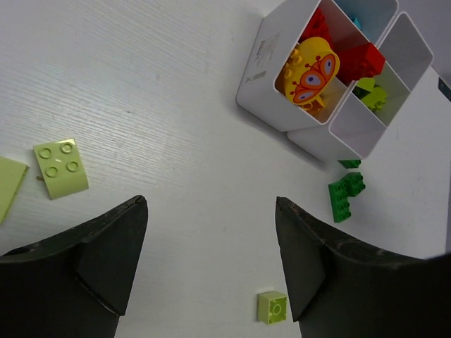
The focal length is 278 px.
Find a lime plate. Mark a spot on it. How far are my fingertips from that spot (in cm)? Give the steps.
Where the fingertips would meet: pixel (210, 202), depth ≈ 14.9 cm
Lime plate: pixel (61, 168), depth ≈ 23.1 cm
Forward = object depth - fingertip depth = 23.1 - 14.9 = 8.2 cm
Right of the fingertips ≈ -12.8 cm
Down from the fingertips ≈ -1.9 cm
Distance = √(forward² + right² + down²) = √(8.2² + (-12.8)² + (-1.9)²) = 15.3 cm
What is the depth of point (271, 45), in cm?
32.5
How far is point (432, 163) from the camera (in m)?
0.651
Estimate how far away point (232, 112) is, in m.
0.349
